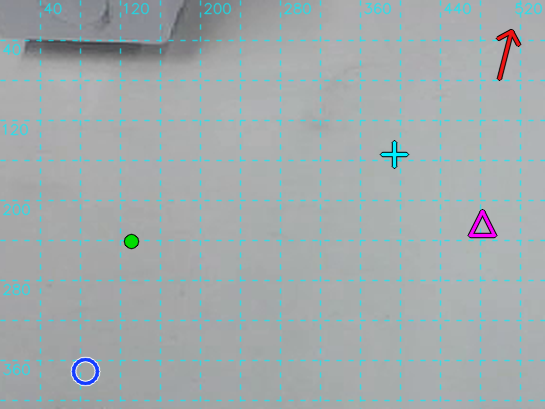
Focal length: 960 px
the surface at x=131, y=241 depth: 461 mm
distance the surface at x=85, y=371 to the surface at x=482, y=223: 192 mm
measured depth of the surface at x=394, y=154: 486 mm
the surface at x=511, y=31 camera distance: 544 mm
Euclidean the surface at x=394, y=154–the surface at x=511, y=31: 121 mm
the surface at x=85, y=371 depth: 414 mm
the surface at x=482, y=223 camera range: 451 mm
